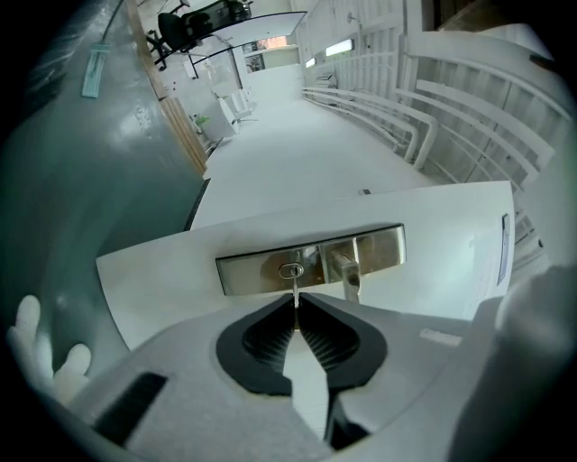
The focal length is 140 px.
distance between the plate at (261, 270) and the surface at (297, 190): 1.0m
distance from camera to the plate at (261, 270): 0.2m
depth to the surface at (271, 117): 2.4m
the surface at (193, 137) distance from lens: 1.3m
